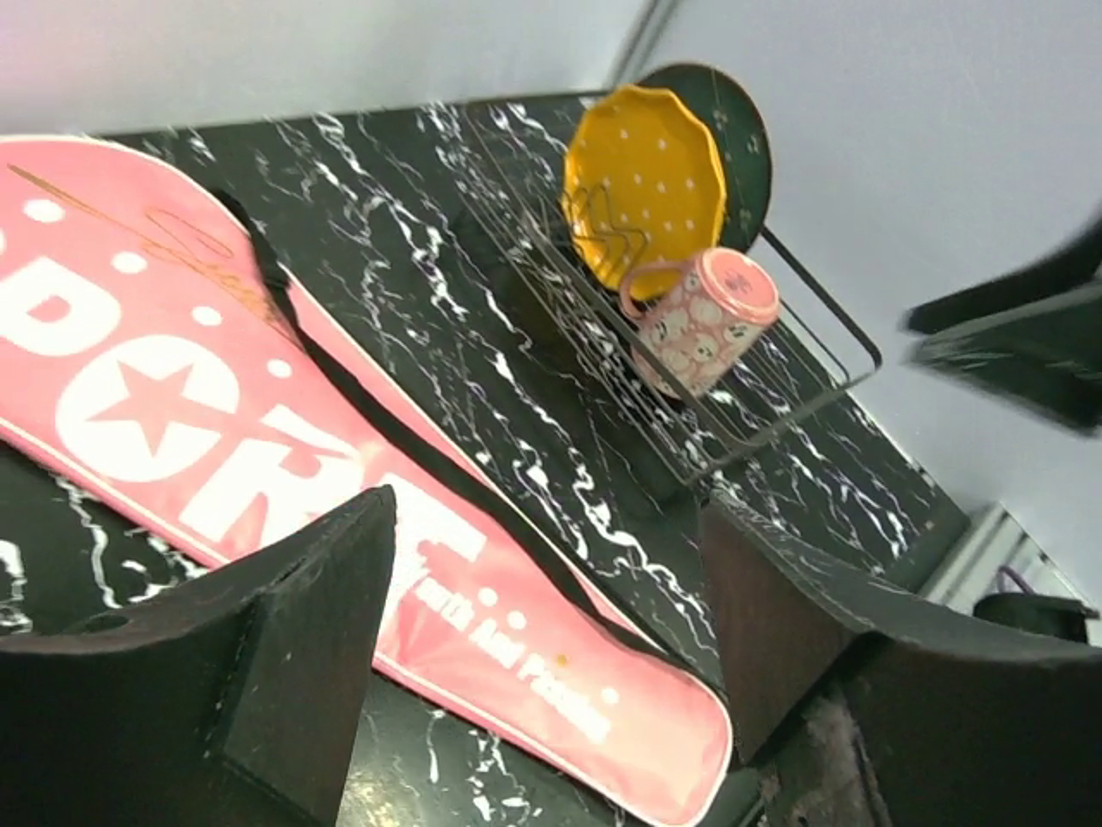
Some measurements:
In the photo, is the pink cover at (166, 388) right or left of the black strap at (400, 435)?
left
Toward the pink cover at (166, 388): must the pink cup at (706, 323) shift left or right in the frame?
left
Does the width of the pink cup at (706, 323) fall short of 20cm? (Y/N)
Y.
